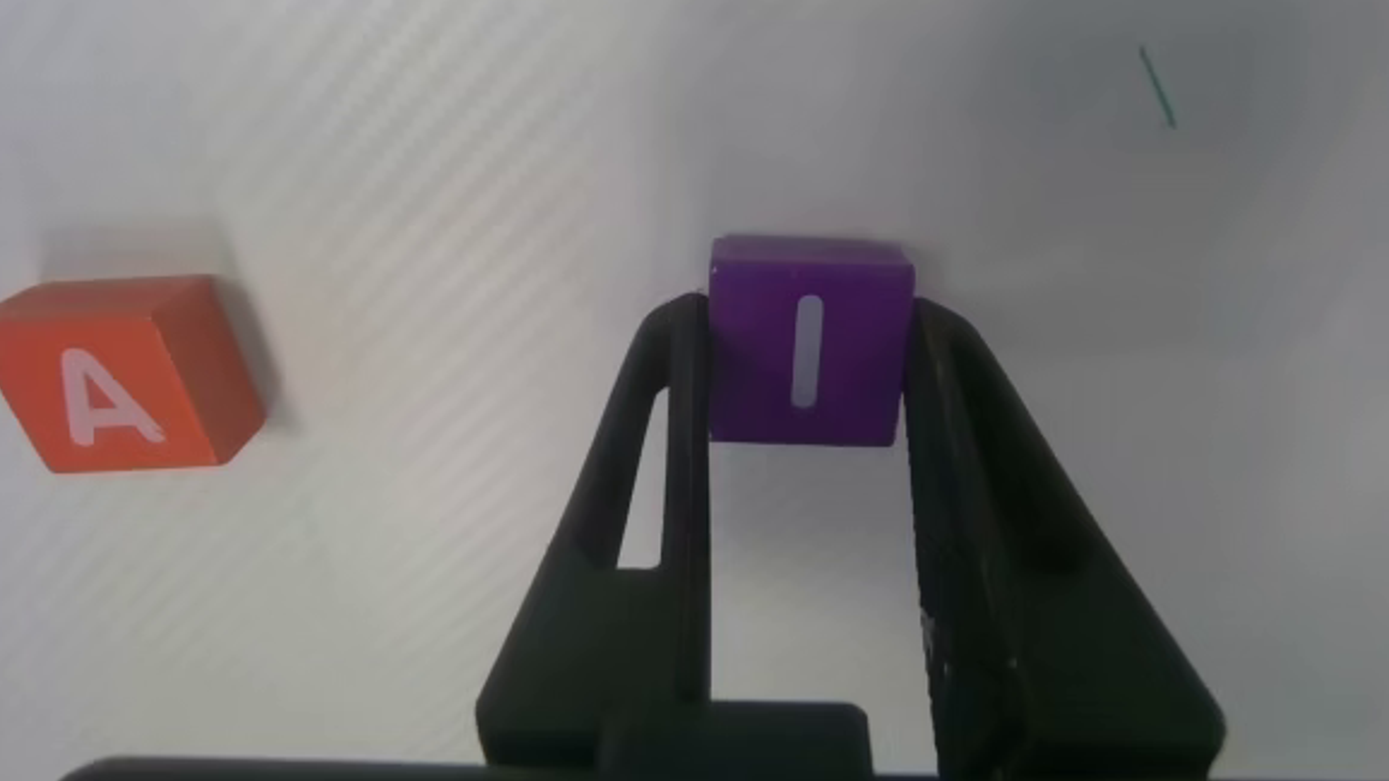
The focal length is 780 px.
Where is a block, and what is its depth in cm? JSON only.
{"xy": [109, 352], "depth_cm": 11.6}
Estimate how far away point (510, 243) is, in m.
0.122
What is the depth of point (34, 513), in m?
0.147
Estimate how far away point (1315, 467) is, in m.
0.144
